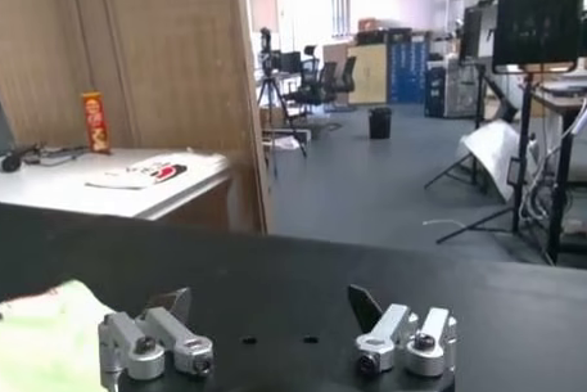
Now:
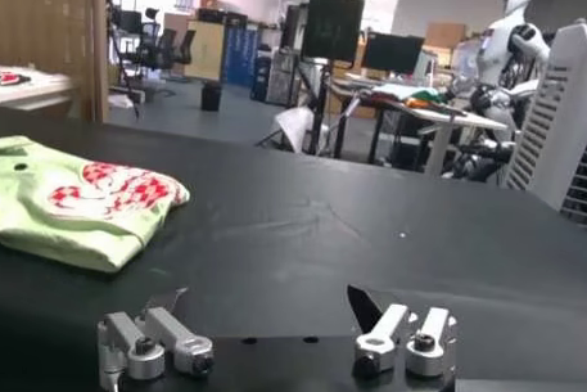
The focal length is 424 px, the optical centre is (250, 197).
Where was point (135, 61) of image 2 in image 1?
[298, 99]
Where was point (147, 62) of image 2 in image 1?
[309, 99]
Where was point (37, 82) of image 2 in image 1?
[193, 170]
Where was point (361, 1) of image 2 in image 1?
out of view
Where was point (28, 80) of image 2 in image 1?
[185, 169]
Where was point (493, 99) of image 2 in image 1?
out of view
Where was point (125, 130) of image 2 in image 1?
[282, 247]
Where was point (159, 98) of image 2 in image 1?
[326, 133]
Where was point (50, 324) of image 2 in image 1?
out of view
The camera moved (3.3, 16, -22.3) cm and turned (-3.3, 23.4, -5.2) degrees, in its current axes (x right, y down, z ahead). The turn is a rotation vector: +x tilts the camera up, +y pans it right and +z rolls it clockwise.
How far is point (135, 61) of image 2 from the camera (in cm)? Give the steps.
In image 1: (298, 99)
Lens distortion: small
With the camera's turn undone = (298, 99) rotated by (3.3, -23.4, 5.2) degrees = (131, 66)
Disparity in y = 66 - 61 = 5 px, too small to triangulate
Depth ≈ 616.4 cm
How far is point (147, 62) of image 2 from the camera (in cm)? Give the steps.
In image 1: (309, 99)
Lens distortion: small
With the camera's turn undone = (309, 99) rotated by (3.3, -23.4, 5.2) degrees = (143, 68)
Disparity in y = 68 - 62 = 6 px, too small to triangulate
Depth ≈ 629.5 cm
